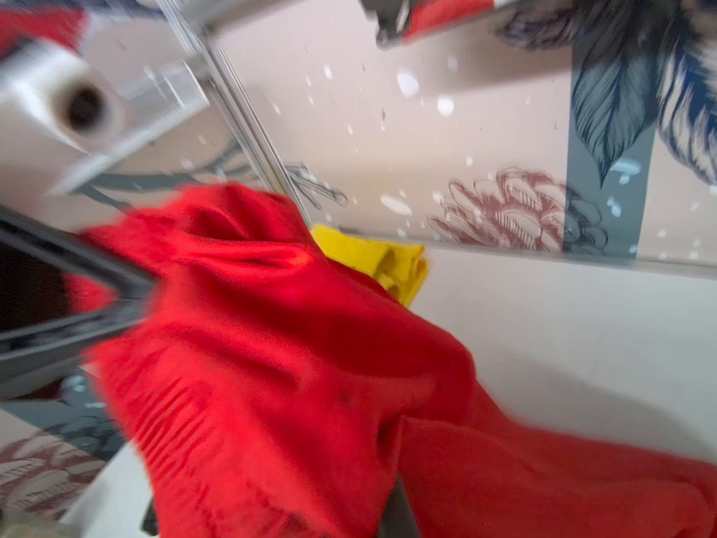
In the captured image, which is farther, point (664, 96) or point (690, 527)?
point (664, 96)

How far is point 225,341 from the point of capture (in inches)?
3.90

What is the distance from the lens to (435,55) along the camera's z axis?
16.83 inches

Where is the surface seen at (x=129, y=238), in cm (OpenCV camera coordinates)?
(-8.6, -1.1, 12.9)

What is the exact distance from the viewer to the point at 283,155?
0.697 metres

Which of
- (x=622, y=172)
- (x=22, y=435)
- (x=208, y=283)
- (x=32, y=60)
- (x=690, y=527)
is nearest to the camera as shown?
(x=208, y=283)

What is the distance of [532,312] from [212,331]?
419 millimetres

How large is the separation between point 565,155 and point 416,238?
28.8cm

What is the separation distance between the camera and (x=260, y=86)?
607 mm

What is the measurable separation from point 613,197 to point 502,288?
17.3cm

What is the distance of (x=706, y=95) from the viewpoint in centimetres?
31.7

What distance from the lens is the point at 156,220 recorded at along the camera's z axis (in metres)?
0.129

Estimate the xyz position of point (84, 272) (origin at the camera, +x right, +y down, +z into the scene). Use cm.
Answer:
(-9.7, 0.1, 12.2)

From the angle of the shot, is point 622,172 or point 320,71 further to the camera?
point 320,71

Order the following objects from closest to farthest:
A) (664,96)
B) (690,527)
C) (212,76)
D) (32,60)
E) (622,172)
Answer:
(32,60) < (690,527) < (664,96) < (622,172) < (212,76)

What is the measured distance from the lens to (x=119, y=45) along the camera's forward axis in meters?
0.514

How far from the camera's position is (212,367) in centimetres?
9.4

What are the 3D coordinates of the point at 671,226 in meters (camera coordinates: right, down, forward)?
(0.389, -0.049, 0.399)

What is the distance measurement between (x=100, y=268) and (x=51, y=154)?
3.10 inches

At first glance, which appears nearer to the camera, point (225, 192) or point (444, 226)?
point (225, 192)

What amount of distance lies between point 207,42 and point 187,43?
1.24 inches

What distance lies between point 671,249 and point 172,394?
0.555m

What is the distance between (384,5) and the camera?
263mm
